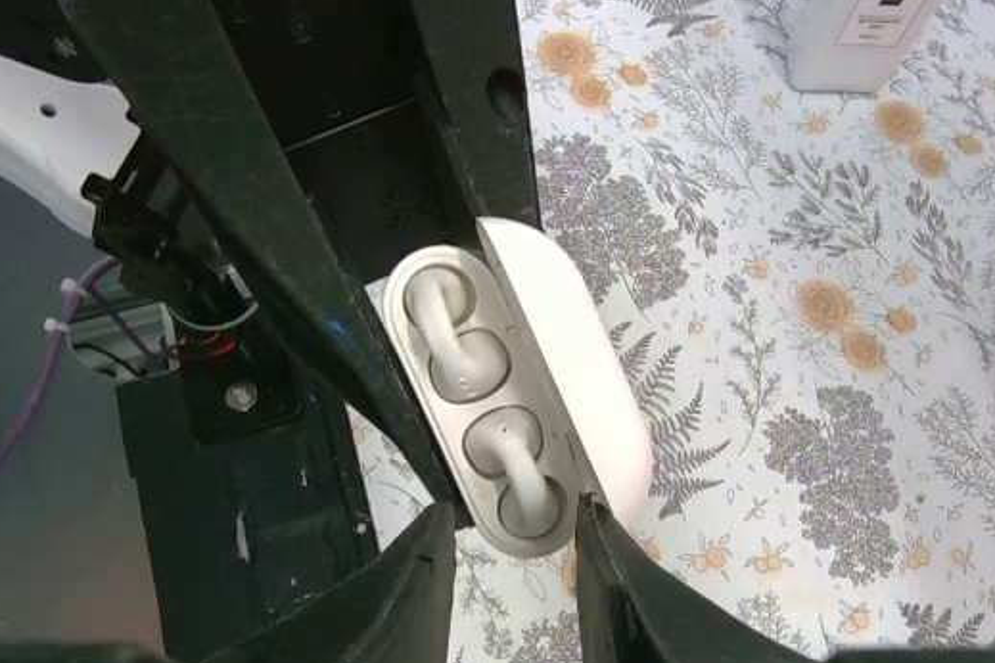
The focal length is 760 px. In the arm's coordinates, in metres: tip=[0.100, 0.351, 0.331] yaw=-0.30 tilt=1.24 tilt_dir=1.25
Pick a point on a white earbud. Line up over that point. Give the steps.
White earbud: pixel (503, 443)
Going straight down, the gripper lands at: (514, 522)
Offset right in the picture ≈ -0.002 m
Offset up in the picture ≈ 0.013 m
Picture right, in the arm's axes = (cos(yaw), sin(yaw)) = (cos(-0.30), sin(-0.30)) = (0.955, -0.296)
Picture up, in the arm's axes = (-sin(yaw), cos(yaw)) = (0.296, 0.955)
Move = offset right · picture right + offset up · picture up = -0.002 · (0.955, -0.296) + 0.013 · (0.296, 0.955) = (0.002, 0.013) m
Target = tip + move = (0.100, 0.351) + (0.002, 0.013) = (0.102, 0.364) m
Length of the move = √(0.002² + 0.013²) = 0.013 m
Lined up before moving (within 0.02 m)? 0.013 < 0.02, so yes
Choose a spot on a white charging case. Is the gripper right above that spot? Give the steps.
White charging case: pixel (532, 297)
Going straight down, the gripper lands at: (514, 522)
Offset right in the picture ≈ 0.002 m
Offset up in the picture ≈ 0.033 m
Picture right, in the arm's axes = (cos(yaw), sin(yaw)) = (cos(-0.30), sin(-0.30)) = (0.955, -0.296)
Picture up, in the arm's axes = (-sin(yaw), cos(yaw)) = (0.296, 0.955)
Move = offset right · picture right + offset up · picture up = 0.002 · (0.955, -0.296) + 0.033 · (0.296, 0.955) = (0.012, 0.031) m
Target = tip + move = (0.100, 0.351) + (0.012, 0.031) = (0.112, 0.382) m
Length of the move = √(0.012² + 0.031²) = 0.033 m
Lined up (within 0.02 m)? 0.033 ≥ 0.02, so no
